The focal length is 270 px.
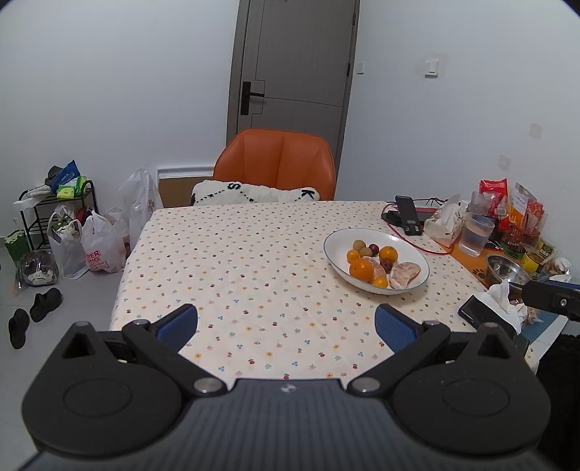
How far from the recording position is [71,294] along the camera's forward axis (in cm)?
122.6

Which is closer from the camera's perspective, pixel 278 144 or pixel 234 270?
pixel 234 270

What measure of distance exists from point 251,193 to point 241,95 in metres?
1.053

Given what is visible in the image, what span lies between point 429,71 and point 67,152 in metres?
2.347

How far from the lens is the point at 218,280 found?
1.426ft

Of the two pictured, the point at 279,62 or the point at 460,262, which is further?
the point at 279,62

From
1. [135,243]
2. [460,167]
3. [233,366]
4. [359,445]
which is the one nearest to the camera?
[359,445]

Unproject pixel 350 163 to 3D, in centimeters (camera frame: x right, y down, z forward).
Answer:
(47.2, -59.1, 193.3)

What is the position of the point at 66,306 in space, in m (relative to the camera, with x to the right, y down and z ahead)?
(-1.288, 0.377, 1.141)

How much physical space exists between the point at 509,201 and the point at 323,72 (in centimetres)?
153.7

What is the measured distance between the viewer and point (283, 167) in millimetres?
1054

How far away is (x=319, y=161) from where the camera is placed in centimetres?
98.4

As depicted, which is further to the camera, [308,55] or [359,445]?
[308,55]

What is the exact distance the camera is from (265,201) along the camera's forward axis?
0.975m

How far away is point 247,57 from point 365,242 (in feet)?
5.270

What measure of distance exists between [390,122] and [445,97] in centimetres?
45.7

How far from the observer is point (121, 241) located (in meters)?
1.479

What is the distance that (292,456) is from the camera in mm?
38

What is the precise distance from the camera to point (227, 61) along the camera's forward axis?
1473 millimetres

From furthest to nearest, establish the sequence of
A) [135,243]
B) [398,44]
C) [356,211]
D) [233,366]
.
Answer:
[135,243]
[398,44]
[356,211]
[233,366]

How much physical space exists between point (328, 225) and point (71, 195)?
5.589ft

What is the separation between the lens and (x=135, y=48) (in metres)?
1.209

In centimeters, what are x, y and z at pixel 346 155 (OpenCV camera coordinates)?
(45.3, -66.5, 198.2)
